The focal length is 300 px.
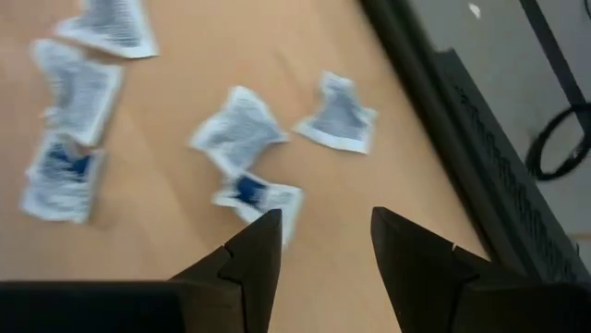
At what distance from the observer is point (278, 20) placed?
187 millimetres

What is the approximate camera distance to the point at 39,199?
163 millimetres

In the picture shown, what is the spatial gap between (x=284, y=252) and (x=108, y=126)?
12.6 centimetres

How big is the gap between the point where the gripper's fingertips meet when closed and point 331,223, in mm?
80

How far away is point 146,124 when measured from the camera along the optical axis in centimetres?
17.4

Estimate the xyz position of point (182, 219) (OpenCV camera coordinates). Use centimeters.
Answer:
(-6.6, 3.0, 17.5)

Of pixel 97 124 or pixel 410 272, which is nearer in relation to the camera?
pixel 410 272

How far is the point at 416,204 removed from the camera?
7.64 inches

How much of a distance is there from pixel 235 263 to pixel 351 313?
14.8 centimetres

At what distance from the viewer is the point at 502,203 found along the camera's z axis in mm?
193

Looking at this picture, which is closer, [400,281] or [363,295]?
[400,281]

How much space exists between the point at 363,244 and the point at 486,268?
0.13 m

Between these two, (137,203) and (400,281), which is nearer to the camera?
(400,281)

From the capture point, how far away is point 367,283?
0.19 metres

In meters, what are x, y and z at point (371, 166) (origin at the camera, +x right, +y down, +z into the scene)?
(0.049, -0.001, 0.191)

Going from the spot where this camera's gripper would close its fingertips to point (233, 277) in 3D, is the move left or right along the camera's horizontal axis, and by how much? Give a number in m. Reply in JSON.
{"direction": "left", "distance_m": 0.023}

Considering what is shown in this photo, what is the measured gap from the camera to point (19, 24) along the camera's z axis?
0.17 meters

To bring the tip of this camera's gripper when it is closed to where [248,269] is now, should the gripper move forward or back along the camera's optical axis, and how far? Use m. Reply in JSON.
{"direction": "back", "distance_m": 0.047}

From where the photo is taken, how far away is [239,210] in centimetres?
17.9

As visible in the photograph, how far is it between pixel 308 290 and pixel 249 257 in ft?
0.42

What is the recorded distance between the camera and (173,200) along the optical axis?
17.5 cm

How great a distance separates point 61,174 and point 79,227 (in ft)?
0.10

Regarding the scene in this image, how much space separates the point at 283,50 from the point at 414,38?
8.3cm

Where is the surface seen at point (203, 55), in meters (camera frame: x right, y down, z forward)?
(-0.055, -0.068, 0.180)

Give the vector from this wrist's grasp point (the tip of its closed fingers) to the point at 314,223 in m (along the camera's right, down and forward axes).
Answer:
(0.001, 0.016, 0.076)
